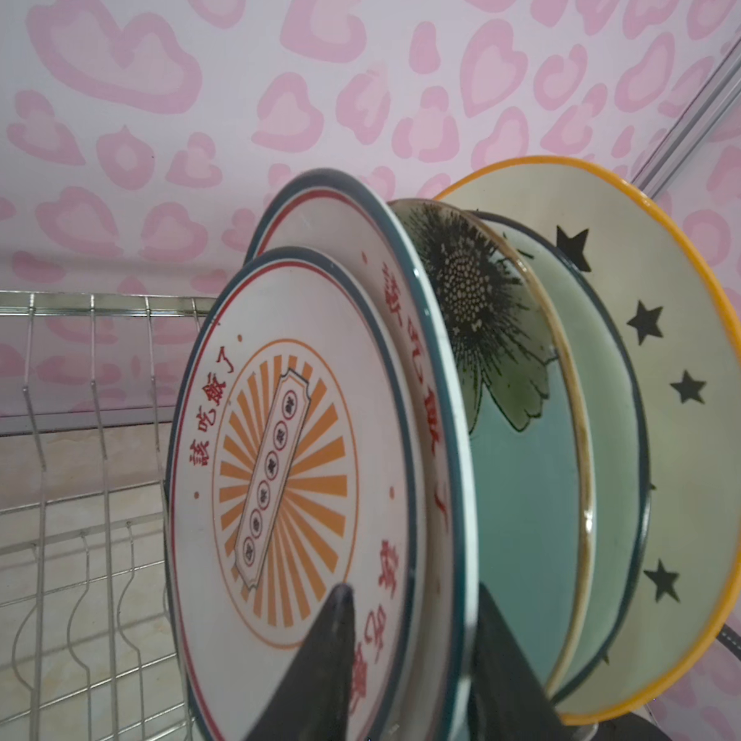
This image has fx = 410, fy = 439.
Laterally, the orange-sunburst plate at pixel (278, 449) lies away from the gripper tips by 4.5 cm to the left.
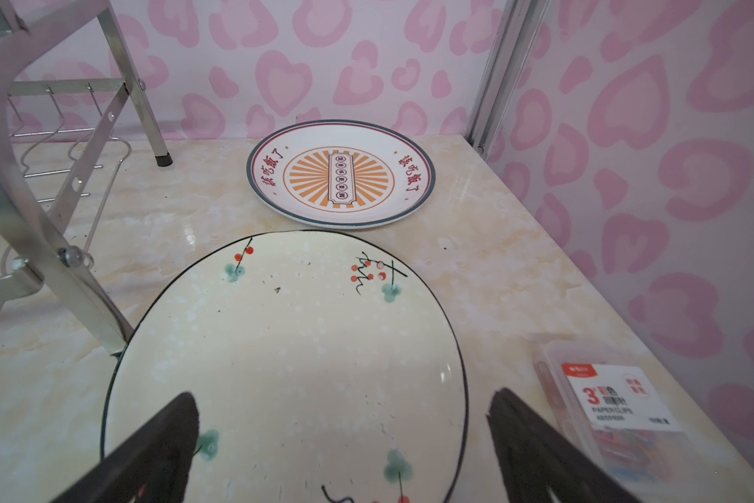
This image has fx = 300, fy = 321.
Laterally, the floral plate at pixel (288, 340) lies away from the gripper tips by 3.5 cm to the left.
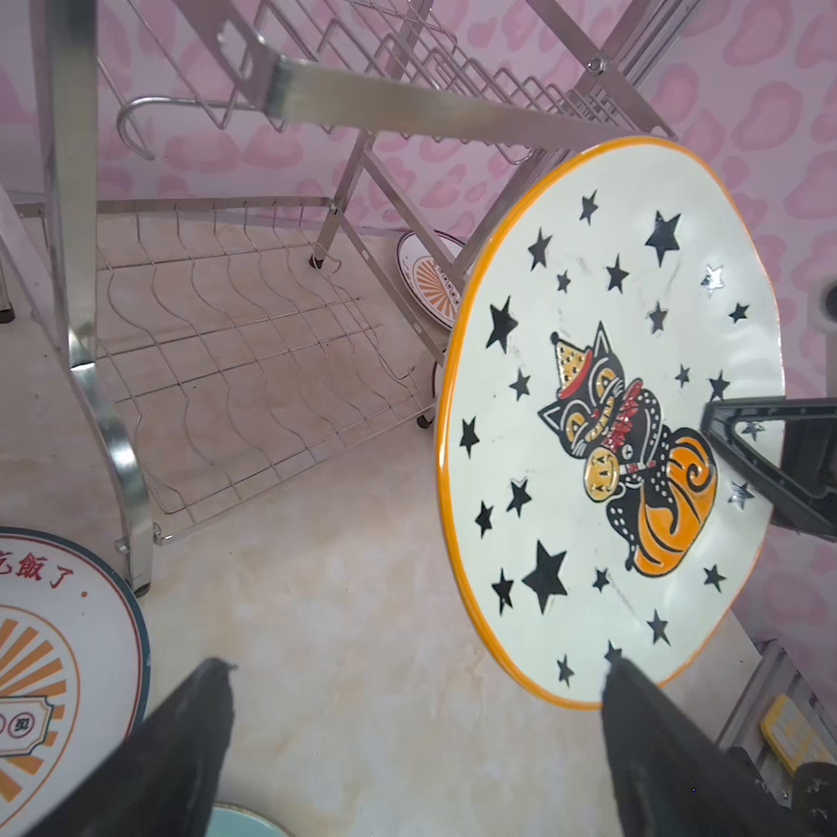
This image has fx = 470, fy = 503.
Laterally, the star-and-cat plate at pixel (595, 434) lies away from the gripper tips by 8.2 cm to the right.
